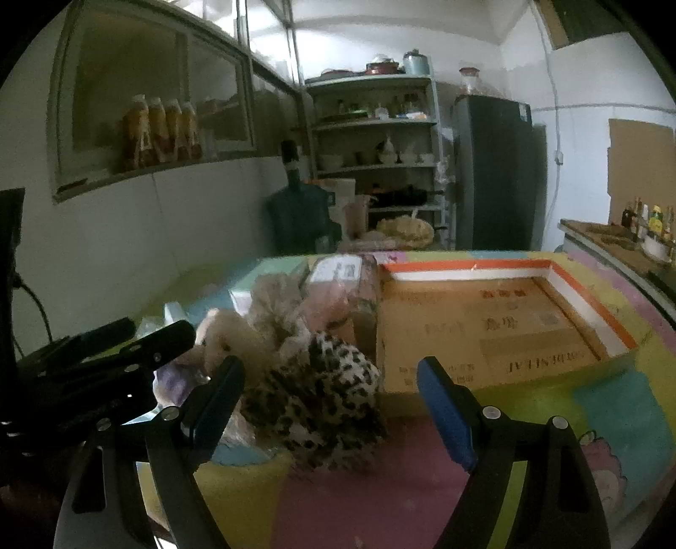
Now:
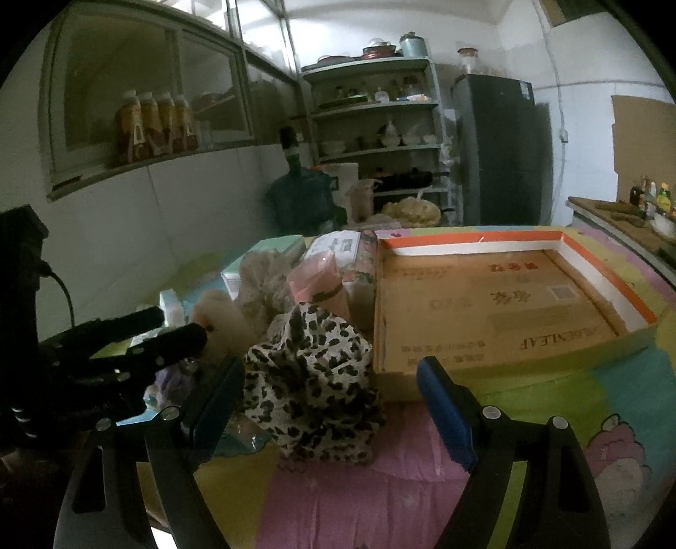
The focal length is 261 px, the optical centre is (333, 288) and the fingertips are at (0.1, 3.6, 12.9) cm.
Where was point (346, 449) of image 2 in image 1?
[353, 460]
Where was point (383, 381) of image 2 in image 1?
[385, 399]
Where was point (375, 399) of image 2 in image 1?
[379, 415]
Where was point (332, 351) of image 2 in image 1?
[346, 375]
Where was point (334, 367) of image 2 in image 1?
[348, 389]
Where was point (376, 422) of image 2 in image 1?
[380, 435]
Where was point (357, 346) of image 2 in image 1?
[368, 371]
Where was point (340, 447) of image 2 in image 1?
[348, 458]
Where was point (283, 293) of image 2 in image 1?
[294, 317]
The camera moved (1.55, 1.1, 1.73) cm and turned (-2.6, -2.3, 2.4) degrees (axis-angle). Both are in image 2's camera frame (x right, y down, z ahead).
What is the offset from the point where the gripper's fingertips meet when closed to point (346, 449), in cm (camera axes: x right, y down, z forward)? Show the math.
In image 1: (353, 460)
Lens distortion: too large to triangulate
Estimated depth ~ 12.5 cm
Right of the camera ~ 0.7 cm
Down from the camera ~ 9.0 cm
From the fingertips = (right, down, depth) - fingertips = (0.7, 9.0, 12.5) - (0.1, 3.6, 12.9) = (0.6, 5.4, -0.4) cm
If I closed now, would that point be between the fingertips? no
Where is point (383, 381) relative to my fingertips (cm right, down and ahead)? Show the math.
In image 1: (385, 399)
Lens distortion: too large to triangulate
Estimated depth ~ 15.3 cm
Right of the camera ~ 3.2 cm
Down from the camera ~ 5.8 cm
From the fingertips = (right, down, depth) - fingertips = (3.2, 5.8, 15.3) - (0.1, 3.6, 12.9) = (3.1, 2.2, 2.4) cm
If I closed now, would that point be between the fingertips? no
